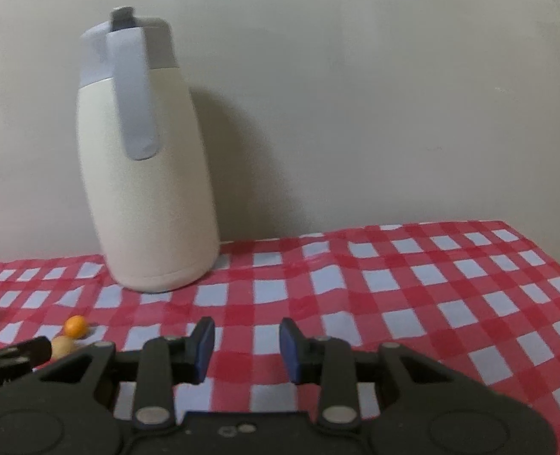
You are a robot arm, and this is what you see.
1. What's the distance to the spot at pixel x=300, y=375 from the camera position (m)?
Depth: 0.090 meters.
2. What's the distance to the spot at pixel x=111, y=286 from the camera position (m)?
Depth: 0.305 meters.
3. What's the distance to the spot at pixel x=333, y=296 from the camera position (m)?
Depth: 0.271 meters.
4. What's the distance to the spot at pixel x=465, y=141 from the camera position (m)?
Depth: 0.399 meters.
5. What's the distance to the spot at pixel x=106, y=233 from the camera position (m)?
Depth: 0.276 meters.
6. What's the distance to the spot at pixel x=132, y=246 from the camera position (m)?
Depth: 0.273 meters.
7. Could you check if the spot at pixel x=394, y=174 is closer to the camera than 0.2 meters? (Y/N)
N
